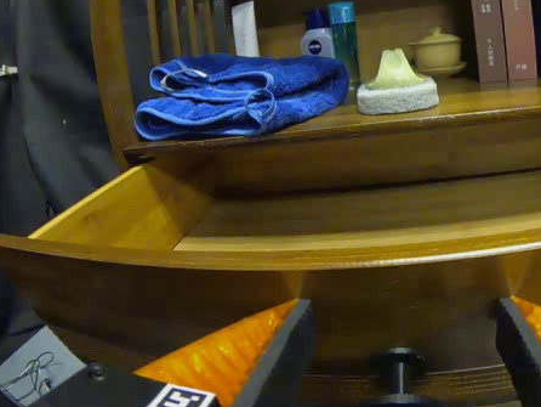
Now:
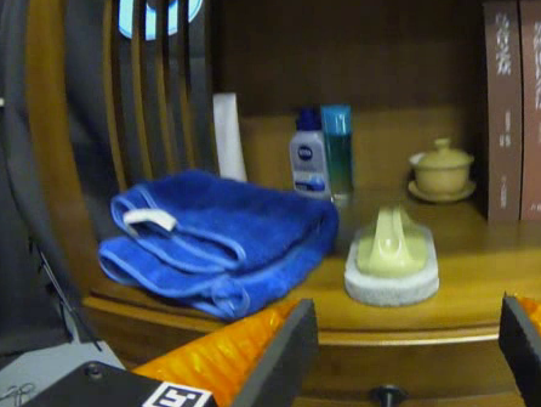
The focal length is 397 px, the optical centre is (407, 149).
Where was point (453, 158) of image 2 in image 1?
[444, 37]
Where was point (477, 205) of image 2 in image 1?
[469, 76]
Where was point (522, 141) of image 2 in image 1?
[500, 9]
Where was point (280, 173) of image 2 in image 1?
hidden
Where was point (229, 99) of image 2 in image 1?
[247, 6]
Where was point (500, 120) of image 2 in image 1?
out of view
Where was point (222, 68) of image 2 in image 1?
out of view
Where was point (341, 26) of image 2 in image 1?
out of view
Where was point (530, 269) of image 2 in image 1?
[517, 95]
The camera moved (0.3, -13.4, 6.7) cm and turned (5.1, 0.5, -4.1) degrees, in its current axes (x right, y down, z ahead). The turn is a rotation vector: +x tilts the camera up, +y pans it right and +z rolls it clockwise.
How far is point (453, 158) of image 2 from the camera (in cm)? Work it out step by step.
Match in image 1: (444, 37)
Lens distortion: too large to triangulate
Estimated depth ≈ 47.3 cm
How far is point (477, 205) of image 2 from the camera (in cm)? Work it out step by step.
Match in image 1: (469, 76)
Lens distortion: too large to triangulate
Estimated depth ≈ 46.7 cm
